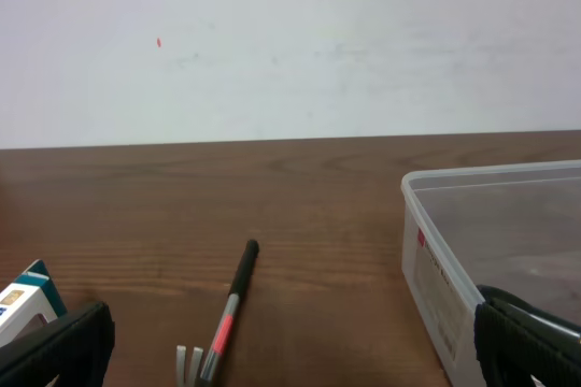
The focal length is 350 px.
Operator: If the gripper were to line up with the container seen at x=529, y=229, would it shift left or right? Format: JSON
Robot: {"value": "right"}
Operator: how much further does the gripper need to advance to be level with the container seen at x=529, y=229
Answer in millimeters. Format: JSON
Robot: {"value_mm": 236}
